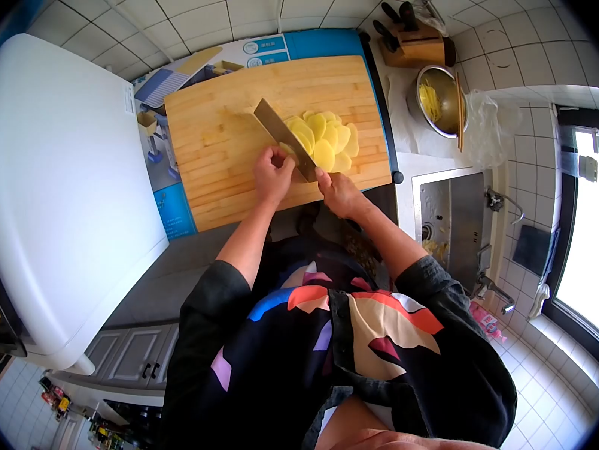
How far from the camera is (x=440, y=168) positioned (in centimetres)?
58.3

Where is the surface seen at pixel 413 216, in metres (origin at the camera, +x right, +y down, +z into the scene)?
(0.330, -0.027, 0.611)

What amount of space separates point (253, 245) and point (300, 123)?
0.26 metres

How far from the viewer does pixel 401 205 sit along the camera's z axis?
0.59 meters

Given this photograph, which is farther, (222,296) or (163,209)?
(163,209)

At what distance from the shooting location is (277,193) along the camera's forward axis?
1.312ft

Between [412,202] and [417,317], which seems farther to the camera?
[412,202]

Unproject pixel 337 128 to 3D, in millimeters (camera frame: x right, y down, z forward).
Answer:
(78, -198, 440)

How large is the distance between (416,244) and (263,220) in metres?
0.26

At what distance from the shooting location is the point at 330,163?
0.46m

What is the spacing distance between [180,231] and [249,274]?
0.23 metres

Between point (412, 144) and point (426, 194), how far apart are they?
34.2 cm

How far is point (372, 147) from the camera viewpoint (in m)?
0.48

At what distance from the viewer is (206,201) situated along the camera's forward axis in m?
0.45

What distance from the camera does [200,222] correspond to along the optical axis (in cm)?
46.3

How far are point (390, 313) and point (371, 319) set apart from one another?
0.03 metres

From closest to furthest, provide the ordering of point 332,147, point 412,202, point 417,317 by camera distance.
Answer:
point 417,317 < point 332,147 < point 412,202

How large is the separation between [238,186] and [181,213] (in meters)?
0.15

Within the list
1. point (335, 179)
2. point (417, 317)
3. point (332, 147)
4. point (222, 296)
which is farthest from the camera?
point (332, 147)

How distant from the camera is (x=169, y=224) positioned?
465mm

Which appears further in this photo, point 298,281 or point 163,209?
point 163,209

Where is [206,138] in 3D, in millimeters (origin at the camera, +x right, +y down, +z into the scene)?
(-187, -178, 420)

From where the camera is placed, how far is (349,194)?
0.38m
